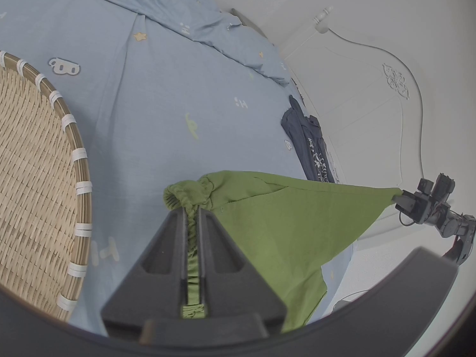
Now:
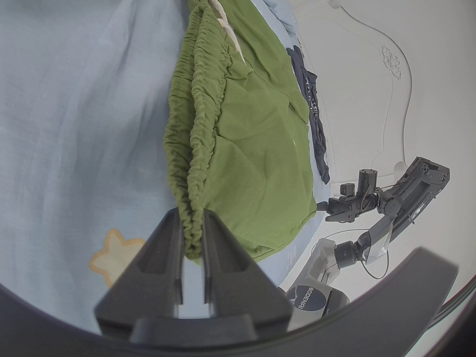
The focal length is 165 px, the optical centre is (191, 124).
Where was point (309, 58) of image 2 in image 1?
[308, 97]
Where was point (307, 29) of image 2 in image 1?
[299, 64]
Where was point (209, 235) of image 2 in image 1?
on the gripper
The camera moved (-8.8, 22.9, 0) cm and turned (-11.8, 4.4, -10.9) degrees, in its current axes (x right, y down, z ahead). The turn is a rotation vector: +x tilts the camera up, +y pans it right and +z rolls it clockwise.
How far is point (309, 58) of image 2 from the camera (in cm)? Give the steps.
Same point in image 1: (308, 97)
Lens distortion: too large to triangulate
Depth by eye ≈ 96.3 cm
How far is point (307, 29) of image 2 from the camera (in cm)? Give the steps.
Same point in image 1: (299, 64)
Lens distortion: too large to triangulate
Depth by eye ≈ 99.3 cm
